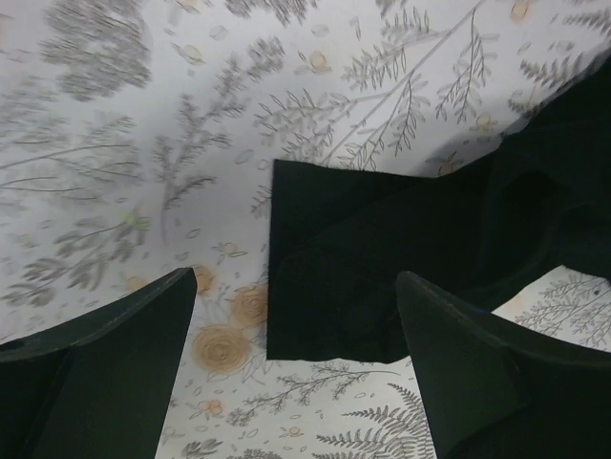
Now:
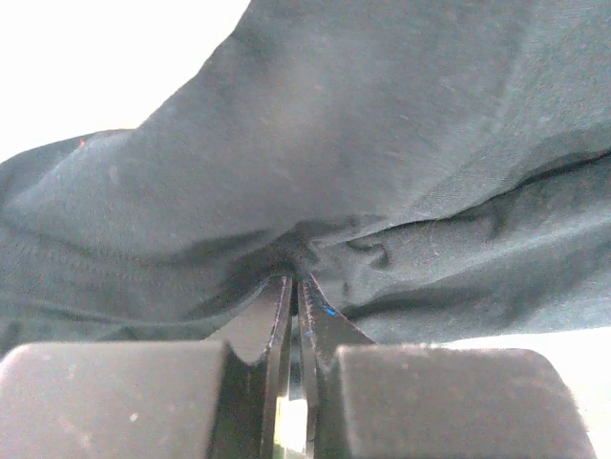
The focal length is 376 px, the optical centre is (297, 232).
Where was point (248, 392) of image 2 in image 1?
on the gripper
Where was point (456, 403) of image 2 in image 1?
on the gripper
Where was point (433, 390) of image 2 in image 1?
on the gripper
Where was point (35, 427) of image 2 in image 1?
on the gripper
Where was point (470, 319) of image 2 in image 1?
out of view
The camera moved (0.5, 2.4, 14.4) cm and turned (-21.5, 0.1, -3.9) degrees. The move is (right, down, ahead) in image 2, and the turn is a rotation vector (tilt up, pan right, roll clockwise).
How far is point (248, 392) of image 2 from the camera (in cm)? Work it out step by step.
In image 1: it moves with the camera, so can't triangulate
Depth by eye ≈ 5.6 cm
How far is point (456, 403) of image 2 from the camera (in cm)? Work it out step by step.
In image 1: it moves with the camera, so can't triangulate
Depth by eye ≈ 3.0 cm
